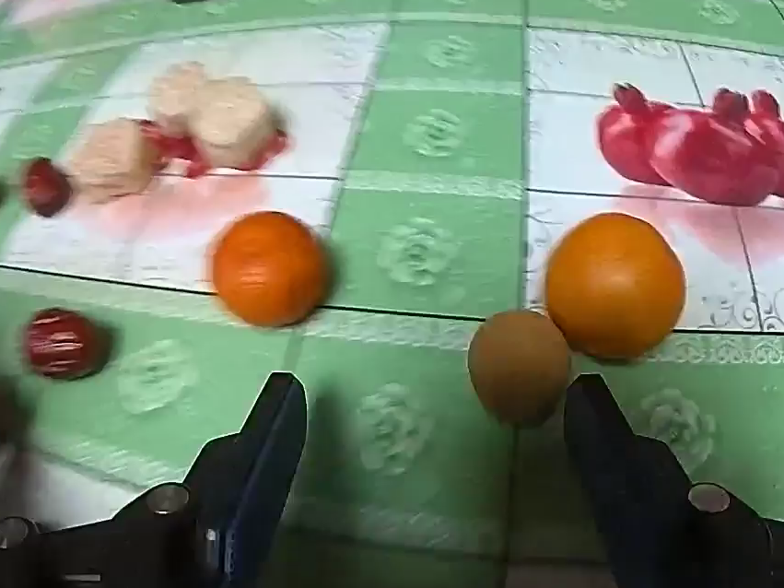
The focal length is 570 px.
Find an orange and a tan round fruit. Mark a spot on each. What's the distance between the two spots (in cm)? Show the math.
Orange: pixel (615, 281), depth: about 11.8 cm
Tan round fruit: pixel (519, 360), depth: about 11.8 cm
Offset across the image: about 2.7 cm
Depth offset = 11.8 - 11.8 = 0.0 cm
Total distance = sqrt(offset across the image^2 + depth offset^2) = sqrt(2.7^2 + 0.0^2) = 2.7 cm
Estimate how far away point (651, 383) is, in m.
0.130
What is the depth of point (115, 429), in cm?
13.3
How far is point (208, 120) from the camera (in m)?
0.182
